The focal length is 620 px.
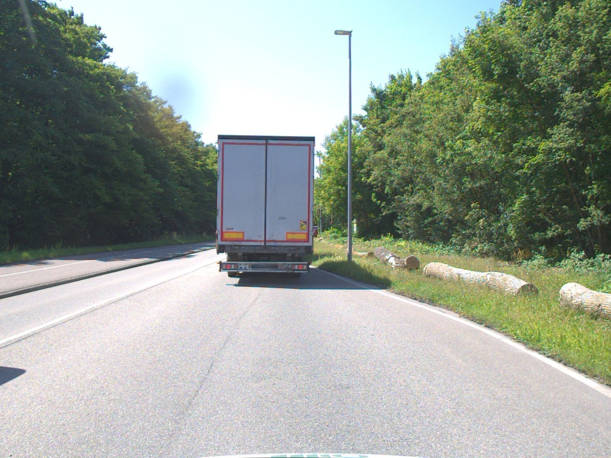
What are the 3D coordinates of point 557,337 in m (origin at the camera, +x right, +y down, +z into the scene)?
(3.10, 1.28, 7.70)

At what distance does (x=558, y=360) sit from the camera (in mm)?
7189

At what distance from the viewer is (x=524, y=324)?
338 inches

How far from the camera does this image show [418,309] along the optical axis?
1155 cm

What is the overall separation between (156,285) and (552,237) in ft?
62.0

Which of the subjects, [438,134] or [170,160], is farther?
[170,160]

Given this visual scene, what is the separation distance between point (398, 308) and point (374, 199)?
38.9 meters

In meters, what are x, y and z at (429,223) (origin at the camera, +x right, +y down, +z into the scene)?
(8.04, -0.33, 40.39)

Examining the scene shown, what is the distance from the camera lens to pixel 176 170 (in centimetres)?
6523

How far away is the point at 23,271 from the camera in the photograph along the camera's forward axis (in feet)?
70.0

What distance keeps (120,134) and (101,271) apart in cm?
2366

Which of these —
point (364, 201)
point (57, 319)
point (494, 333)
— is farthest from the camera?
point (364, 201)

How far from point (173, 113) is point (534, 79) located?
46.7 meters

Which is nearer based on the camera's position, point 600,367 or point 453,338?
point 600,367

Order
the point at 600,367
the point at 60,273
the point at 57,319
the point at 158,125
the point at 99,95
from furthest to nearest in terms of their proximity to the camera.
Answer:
the point at 158,125, the point at 99,95, the point at 60,273, the point at 57,319, the point at 600,367

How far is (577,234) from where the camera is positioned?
2220 centimetres

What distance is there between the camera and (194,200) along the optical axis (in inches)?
2974

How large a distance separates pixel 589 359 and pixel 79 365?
560 cm

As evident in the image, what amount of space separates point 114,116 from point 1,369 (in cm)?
3887

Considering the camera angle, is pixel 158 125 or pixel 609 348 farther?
pixel 158 125

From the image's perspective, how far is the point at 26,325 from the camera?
9733 mm

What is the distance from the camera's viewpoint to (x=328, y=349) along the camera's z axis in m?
7.84

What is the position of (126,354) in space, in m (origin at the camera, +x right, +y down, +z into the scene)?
(-2.19, 1.46, 7.48)
